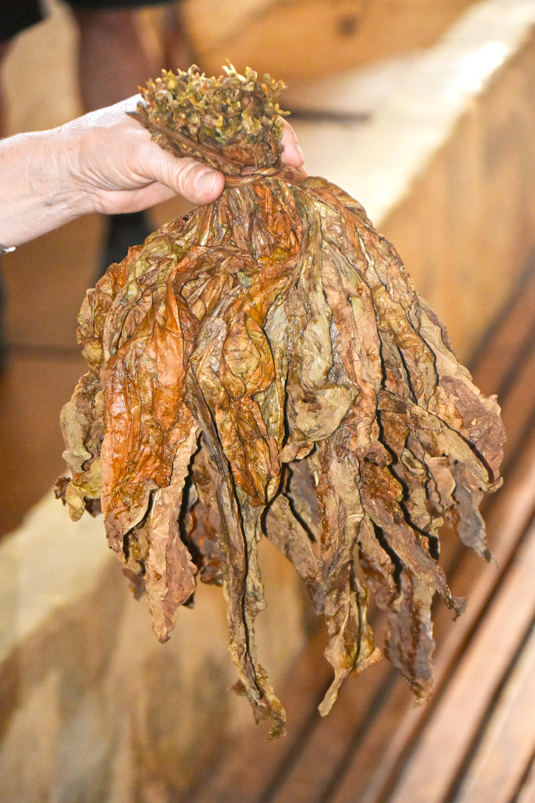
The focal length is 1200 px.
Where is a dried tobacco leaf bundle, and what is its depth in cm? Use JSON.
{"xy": [276, 401], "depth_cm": 68.1}
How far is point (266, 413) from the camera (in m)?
0.682
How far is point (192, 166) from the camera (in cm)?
70.1
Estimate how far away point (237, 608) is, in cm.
69.7
